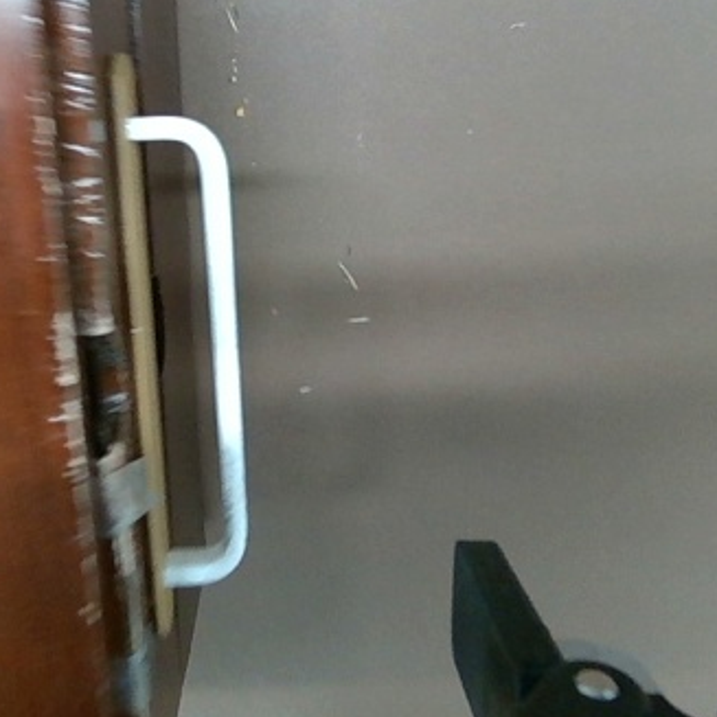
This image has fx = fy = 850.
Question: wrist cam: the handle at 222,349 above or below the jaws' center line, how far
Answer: Up 1.3 centimetres

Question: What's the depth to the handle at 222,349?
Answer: 29.2 centimetres

